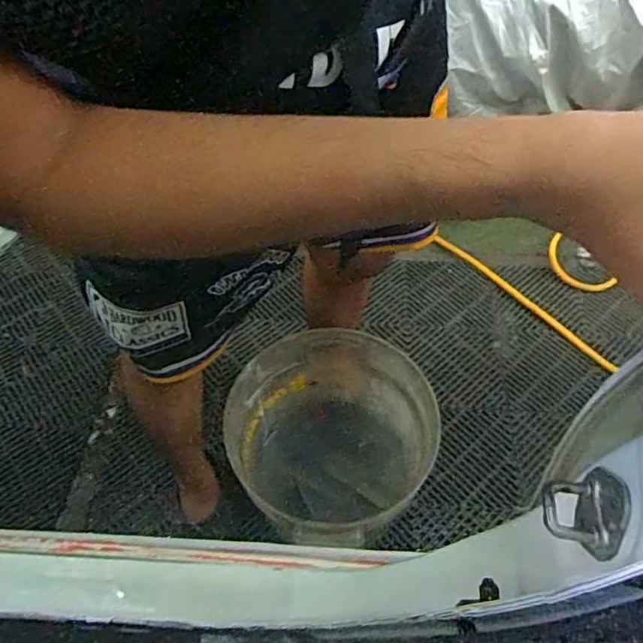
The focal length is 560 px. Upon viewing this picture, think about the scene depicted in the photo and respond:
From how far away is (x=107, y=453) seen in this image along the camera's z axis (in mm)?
1054

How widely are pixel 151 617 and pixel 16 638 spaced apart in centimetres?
13.7

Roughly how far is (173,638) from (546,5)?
1.47 m

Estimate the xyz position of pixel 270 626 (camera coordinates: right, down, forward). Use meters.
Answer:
(-0.054, 0.323, 0.587)

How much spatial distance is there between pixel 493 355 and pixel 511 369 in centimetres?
4.6

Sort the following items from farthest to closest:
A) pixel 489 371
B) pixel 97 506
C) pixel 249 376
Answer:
pixel 489 371 > pixel 97 506 > pixel 249 376

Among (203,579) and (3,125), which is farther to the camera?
(203,579)

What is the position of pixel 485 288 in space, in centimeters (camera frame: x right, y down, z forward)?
(38.1, -7.6, 129.0)

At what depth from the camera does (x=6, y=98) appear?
230mm

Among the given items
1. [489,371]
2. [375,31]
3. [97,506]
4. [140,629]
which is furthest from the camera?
[489,371]

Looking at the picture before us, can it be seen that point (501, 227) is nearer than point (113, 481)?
No

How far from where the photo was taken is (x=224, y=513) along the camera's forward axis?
0.96 meters

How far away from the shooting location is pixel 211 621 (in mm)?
612

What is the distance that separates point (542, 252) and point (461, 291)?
23.8cm

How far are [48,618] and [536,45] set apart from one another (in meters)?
1.50

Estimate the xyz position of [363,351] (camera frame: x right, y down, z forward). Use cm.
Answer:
(6.9, 5.1, 92.2)

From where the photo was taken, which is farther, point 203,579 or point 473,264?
point 473,264

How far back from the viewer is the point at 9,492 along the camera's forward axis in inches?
39.22

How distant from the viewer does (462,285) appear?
1294 millimetres

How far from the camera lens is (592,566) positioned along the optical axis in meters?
0.33

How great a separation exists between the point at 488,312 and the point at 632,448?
0.99m

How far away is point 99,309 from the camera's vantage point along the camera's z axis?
55.1 centimetres

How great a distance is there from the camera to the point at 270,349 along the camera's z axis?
87.2 cm
